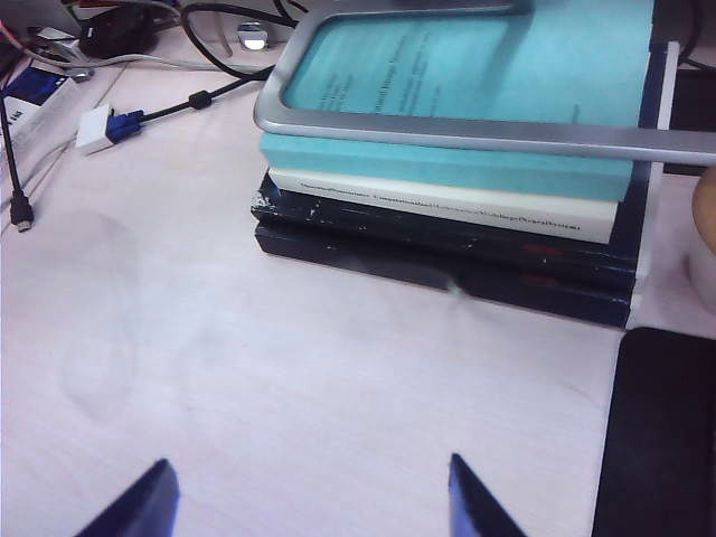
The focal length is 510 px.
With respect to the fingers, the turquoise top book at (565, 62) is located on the right.
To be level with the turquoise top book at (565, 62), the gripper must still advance 30 centimeters.
